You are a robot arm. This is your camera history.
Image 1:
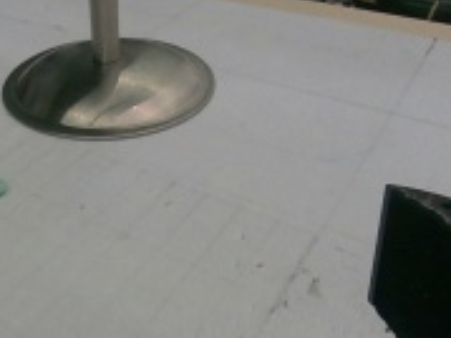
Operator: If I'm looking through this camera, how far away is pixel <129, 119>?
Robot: Approximately 0.335 m.
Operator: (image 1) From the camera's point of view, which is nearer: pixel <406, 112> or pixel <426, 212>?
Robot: Pixel <426, 212>.
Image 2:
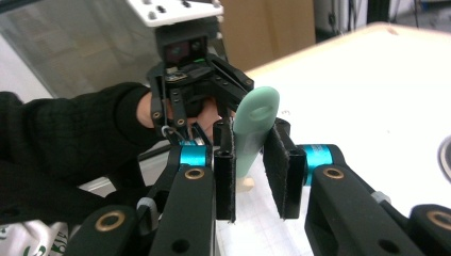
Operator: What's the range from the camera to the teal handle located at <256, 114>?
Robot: Approximately 0.091 m.
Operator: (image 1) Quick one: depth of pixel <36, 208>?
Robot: Approximately 0.270 m.
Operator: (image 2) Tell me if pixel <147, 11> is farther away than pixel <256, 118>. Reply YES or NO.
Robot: YES.
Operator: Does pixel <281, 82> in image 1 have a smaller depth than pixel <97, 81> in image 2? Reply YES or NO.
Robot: YES.
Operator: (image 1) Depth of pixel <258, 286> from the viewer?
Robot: Approximately 0.242 m.
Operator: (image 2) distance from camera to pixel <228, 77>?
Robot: Approximately 0.218 m.
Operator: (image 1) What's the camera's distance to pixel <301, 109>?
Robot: Approximately 0.368 m.
